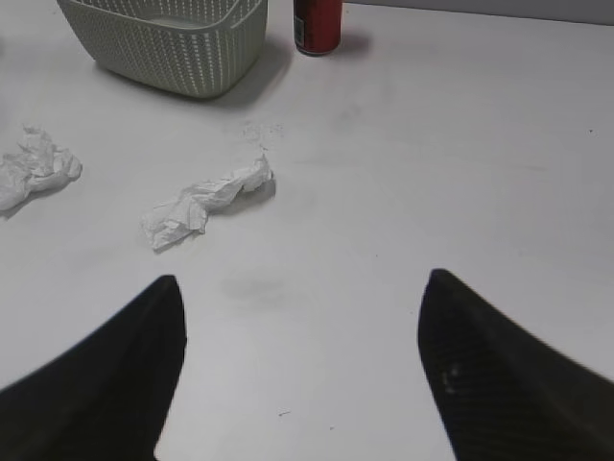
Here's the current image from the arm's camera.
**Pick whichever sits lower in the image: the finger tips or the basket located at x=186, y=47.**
The finger tips

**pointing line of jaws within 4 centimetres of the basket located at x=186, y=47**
No

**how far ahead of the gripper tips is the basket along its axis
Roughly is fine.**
Roughly 37 centimetres

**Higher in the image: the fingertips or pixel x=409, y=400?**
The fingertips

